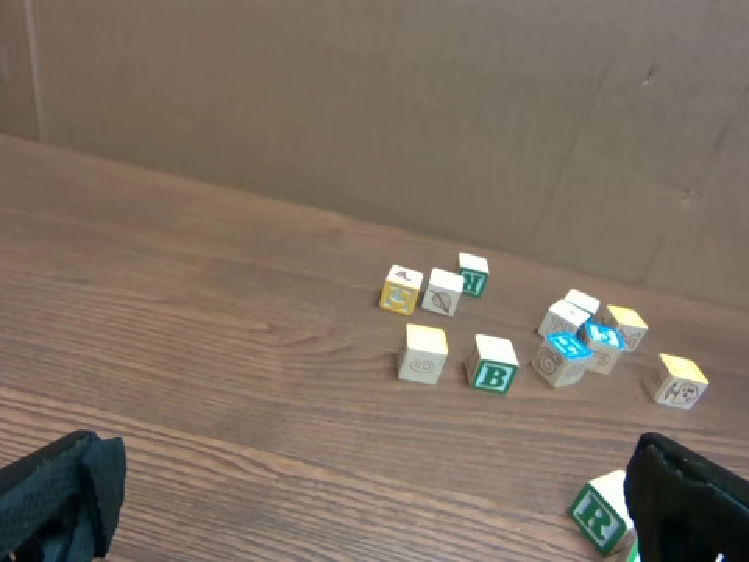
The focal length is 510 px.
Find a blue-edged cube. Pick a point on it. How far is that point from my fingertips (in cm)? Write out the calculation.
Where the fingertips would meet: pixel (351, 463), depth ≈ 9.5 cm
Blue-edged cube: pixel (560, 361), depth ≈ 40.7 cm
Forward = object depth - fingertip depth = 40.7 - 9.5 = 31.2 cm
Right of the fingertips ≈ 16.5 cm
Down from the fingertips ≈ 2.9 cm
Straight-line distance = sqrt(forward^2 + right^2 + down^2) = sqrt(31.2^2 + 16.5^2 + 2.9^2) = 35.4 cm
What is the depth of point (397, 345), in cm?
42.1
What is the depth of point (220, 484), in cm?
27.7
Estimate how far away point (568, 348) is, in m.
0.412
